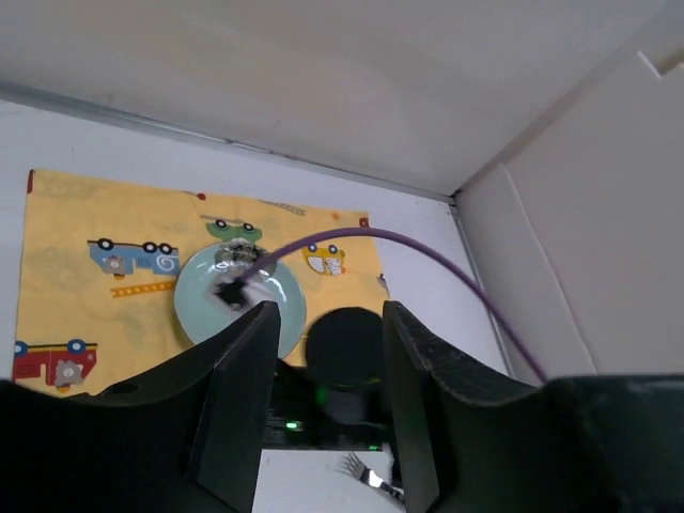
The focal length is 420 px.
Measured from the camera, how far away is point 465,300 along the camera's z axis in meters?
0.924

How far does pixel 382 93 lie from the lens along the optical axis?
762 millimetres

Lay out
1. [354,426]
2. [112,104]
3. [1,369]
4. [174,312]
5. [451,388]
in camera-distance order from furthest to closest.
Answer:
1. [112,104]
2. [174,312]
3. [1,369]
4. [354,426]
5. [451,388]

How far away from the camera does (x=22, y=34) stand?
1.789ft

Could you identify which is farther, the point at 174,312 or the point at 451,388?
the point at 174,312

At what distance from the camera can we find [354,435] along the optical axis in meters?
0.293

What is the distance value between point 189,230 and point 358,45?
1.298 feet

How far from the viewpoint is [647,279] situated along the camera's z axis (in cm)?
74.6

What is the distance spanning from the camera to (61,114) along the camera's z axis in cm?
61.0

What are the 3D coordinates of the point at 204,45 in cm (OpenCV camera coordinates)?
(-20.6, -31.9, 60.9)

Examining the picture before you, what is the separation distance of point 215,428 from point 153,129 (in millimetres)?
719

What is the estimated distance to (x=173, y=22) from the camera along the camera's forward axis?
0.572 m

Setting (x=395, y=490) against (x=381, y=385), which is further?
(x=395, y=490)

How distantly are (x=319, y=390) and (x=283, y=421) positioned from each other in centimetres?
6.3

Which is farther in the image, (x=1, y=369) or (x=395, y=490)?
(x=395, y=490)

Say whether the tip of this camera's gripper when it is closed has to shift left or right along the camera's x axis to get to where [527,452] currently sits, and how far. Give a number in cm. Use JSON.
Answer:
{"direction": "right", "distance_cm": 2.3}

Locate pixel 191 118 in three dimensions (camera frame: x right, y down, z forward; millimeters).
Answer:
(-264, -249, 716)

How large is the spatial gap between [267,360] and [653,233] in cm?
85.0

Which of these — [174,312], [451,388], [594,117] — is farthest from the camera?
[594,117]

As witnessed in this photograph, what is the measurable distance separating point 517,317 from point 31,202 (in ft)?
3.019

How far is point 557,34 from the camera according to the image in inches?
28.84

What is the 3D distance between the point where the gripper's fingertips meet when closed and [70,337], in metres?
0.467

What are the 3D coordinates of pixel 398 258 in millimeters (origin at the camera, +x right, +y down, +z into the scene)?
(110, -9, 865)

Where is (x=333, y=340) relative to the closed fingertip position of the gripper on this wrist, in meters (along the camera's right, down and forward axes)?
(-0.001, 0.031, 0.106)

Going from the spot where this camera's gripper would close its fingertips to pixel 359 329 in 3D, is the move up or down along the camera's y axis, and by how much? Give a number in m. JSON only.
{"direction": "down", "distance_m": 0.026}

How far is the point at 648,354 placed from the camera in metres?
0.734

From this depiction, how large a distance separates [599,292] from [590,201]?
184 mm
